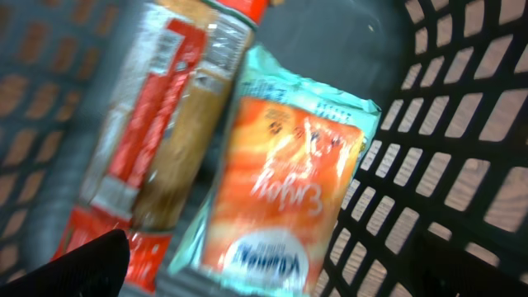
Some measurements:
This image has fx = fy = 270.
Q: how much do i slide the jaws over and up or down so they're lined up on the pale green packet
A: right 0.3 centimetres / up 4.3 centimetres
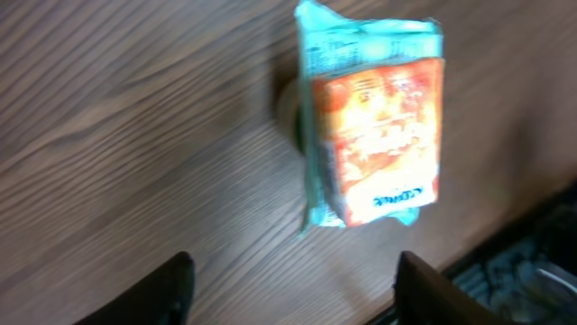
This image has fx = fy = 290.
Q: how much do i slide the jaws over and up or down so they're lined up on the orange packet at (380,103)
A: right 4.0 centimetres / up 4.0 centimetres
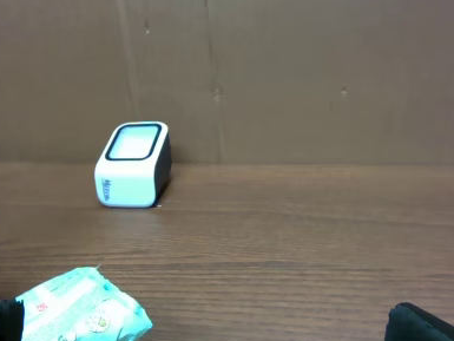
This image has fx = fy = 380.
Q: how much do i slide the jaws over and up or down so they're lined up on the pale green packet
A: left 6.7 centimetres / down 9.0 centimetres
